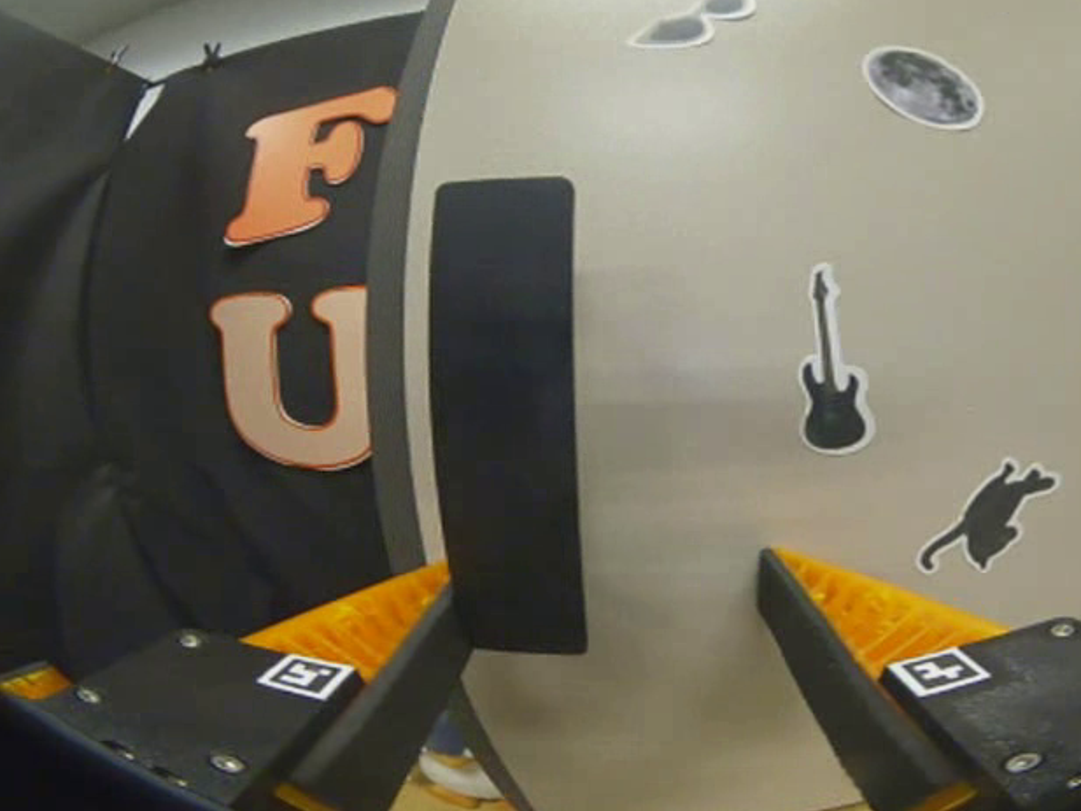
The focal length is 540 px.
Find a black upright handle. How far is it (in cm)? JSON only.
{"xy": [510, 416], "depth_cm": 11.6}
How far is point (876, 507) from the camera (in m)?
0.166
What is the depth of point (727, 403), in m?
0.166
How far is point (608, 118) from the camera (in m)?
0.166
